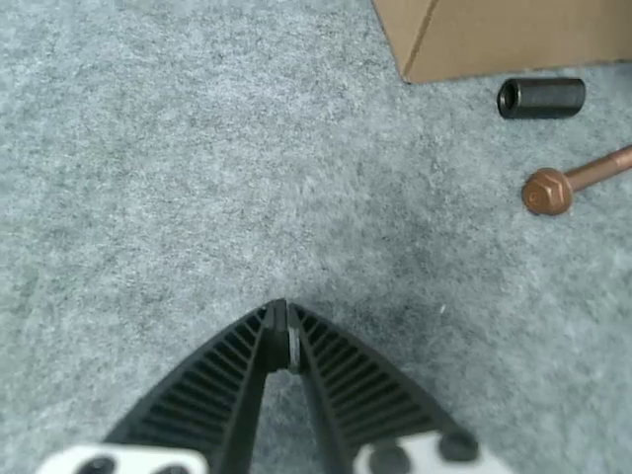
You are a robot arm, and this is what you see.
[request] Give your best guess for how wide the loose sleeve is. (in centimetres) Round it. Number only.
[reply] 2
